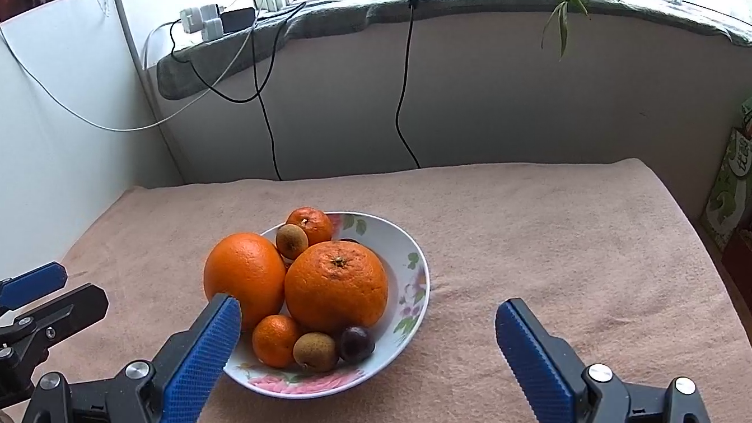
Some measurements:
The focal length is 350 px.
Can you measure the dark plum near [356, 343] to the white floral bowl near [414, 278]? In inches, please.
Answer:
Around 2.7 inches.
How wide is the dark plum from the gripper's point of view? In inches, please.
Answer:
Roughly 0.9 inches.
what depth is the white floral bowl at
In inches, please.
Answer:
The white floral bowl sits about 9.7 inches away.
Depth to the dark plum, please. In inches, please.
Answer:
Close to 7.9 inches.
